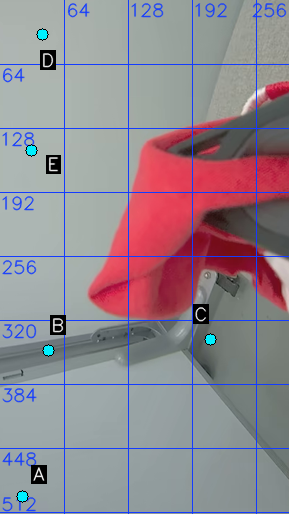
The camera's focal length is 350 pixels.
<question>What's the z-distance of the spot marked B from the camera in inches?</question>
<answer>Roughly 31.6 inches from the viewpoint.</answer>
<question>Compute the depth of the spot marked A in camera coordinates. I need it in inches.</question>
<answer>Approximately 20.2 inches.</answer>
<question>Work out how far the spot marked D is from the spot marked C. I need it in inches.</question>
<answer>Close to 28.9 inches.</answer>
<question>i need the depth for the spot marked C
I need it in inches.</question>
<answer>The spot marked C sits about 34.7 inches away.</answer>
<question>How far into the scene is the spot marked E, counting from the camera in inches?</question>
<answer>It's roughly 22.3 inches from the lens.</answer>
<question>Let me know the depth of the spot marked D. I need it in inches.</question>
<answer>18.6 inches or so.</answer>
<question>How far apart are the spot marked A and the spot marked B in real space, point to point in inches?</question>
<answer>roughly 12.3 inches</answer>
